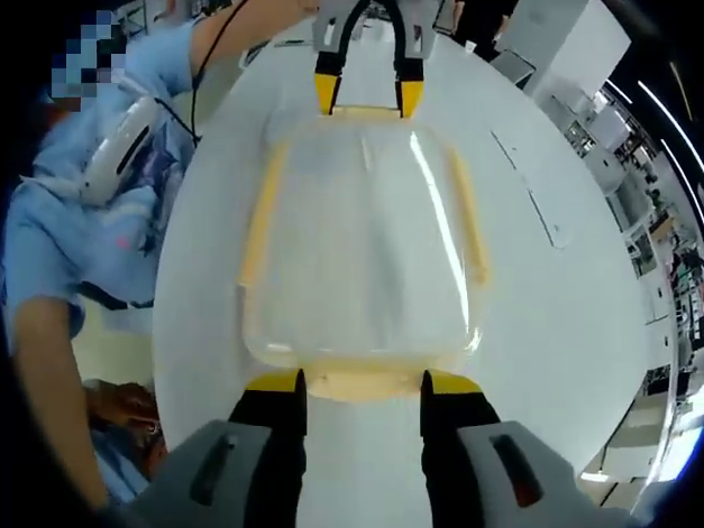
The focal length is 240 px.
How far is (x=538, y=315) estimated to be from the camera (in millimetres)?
240

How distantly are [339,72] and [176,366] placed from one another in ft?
1.017

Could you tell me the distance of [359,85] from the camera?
396 millimetres

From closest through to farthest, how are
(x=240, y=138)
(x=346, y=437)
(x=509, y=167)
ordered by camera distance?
(x=346, y=437), (x=240, y=138), (x=509, y=167)

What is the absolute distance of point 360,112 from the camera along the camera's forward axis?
0.608 ft

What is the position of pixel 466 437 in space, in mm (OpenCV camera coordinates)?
(34, 53, 51)

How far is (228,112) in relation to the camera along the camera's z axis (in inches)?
12.67

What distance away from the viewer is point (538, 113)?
24.39 inches

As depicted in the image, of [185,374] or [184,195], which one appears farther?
[184,195]

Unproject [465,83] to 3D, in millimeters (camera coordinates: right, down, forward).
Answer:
(355, -593, 533)

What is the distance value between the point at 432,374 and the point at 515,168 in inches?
18.13

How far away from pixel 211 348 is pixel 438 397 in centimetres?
19.9

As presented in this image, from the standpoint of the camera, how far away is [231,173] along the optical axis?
0.869 ft

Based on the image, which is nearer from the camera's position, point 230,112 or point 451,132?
point 230,112

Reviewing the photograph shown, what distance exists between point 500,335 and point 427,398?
7.90 inches

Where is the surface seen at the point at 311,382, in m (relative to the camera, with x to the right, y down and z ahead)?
(-0.022, 0.063, 0.114)

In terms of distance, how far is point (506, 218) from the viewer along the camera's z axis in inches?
11.67

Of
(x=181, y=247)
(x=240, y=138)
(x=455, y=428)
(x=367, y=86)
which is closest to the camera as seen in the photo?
(x=455, y=428)

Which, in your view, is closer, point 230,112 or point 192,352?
point 192,352

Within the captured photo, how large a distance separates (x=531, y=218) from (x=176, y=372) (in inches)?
20.90

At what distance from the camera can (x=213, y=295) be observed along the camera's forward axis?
0.670 feet

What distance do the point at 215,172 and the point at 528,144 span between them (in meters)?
0.692

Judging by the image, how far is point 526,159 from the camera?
38.9 cm
